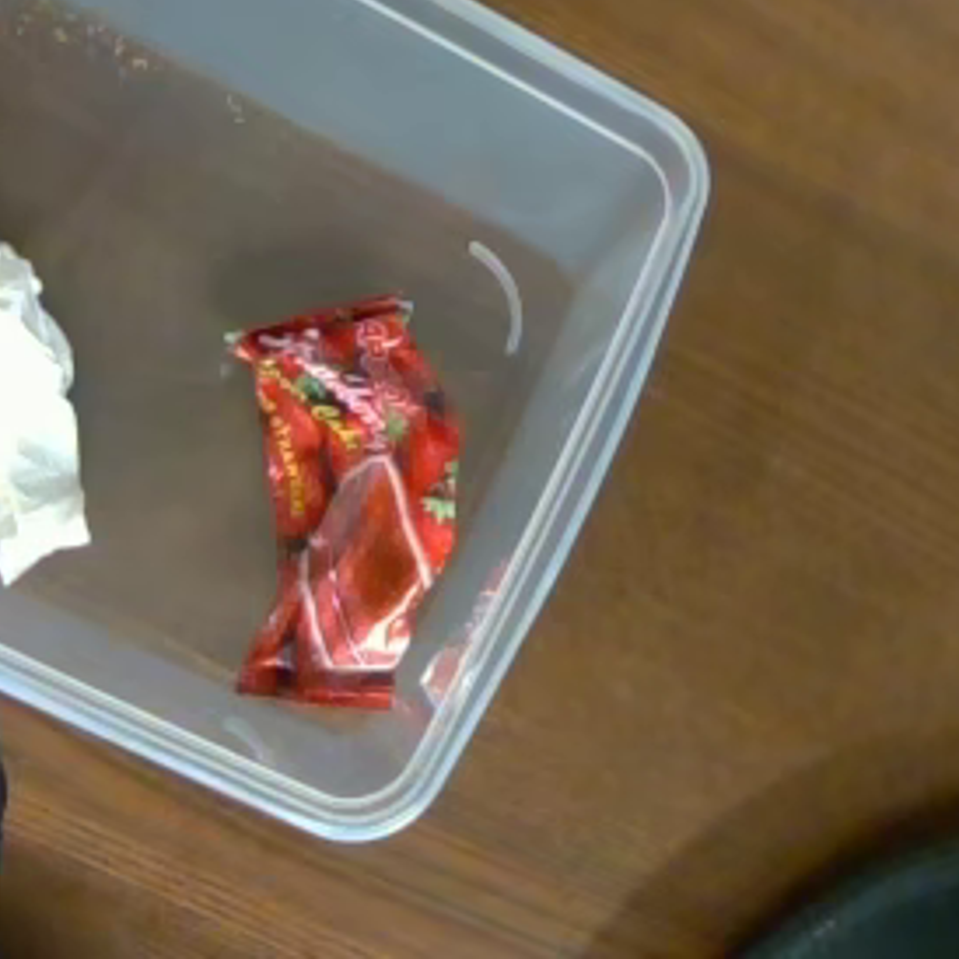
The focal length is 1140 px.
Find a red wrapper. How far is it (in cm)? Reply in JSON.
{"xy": [358, 421], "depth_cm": 32.1}
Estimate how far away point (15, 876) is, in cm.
30.1
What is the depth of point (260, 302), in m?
0.354
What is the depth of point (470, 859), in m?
0.327
